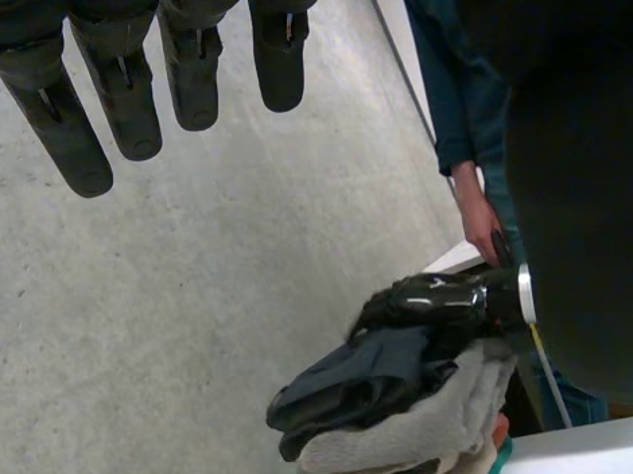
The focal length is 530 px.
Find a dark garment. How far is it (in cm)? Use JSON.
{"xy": [465, 89], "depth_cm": 108.2}
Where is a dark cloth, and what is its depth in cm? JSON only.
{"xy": [372, 379], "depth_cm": 51.8}
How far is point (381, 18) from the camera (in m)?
2.52
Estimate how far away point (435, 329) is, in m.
0.57
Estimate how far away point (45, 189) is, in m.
0.78
